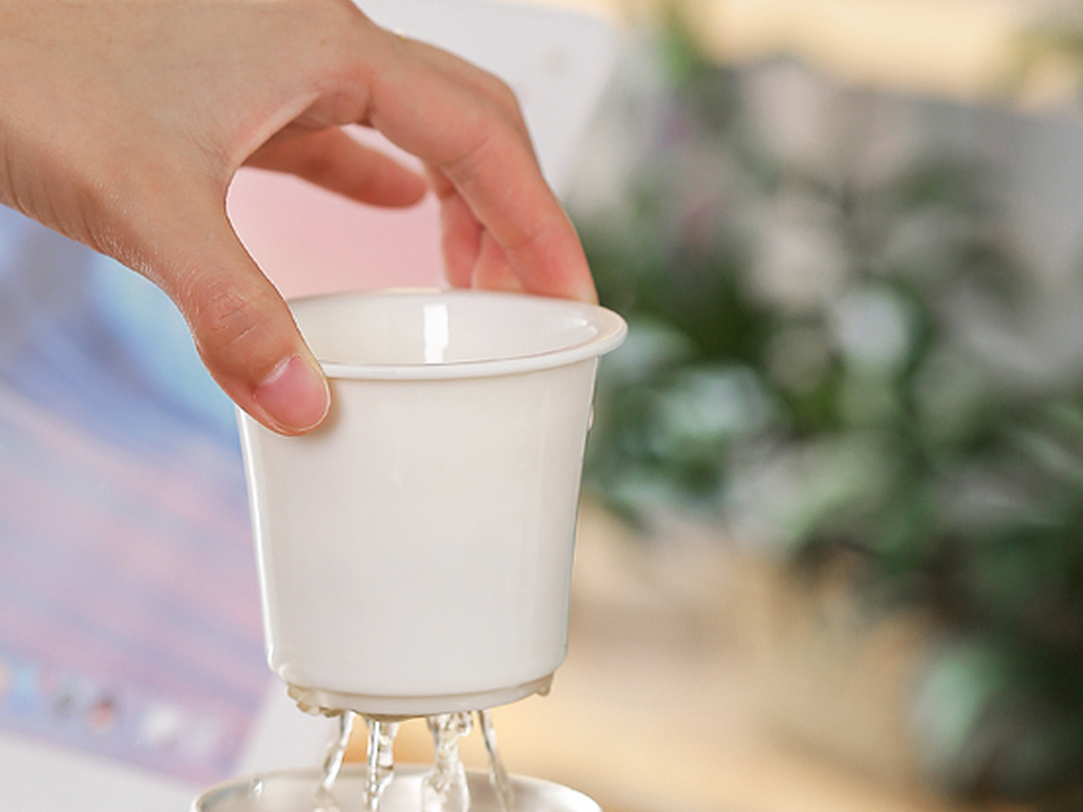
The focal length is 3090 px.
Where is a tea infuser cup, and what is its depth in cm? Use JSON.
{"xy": [427, 500], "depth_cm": 59.8}
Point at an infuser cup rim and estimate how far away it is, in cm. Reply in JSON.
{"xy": [486, 366], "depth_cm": 58.4}
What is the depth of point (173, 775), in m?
0.867
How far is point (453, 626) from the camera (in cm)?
60.7
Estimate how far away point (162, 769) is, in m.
0.870
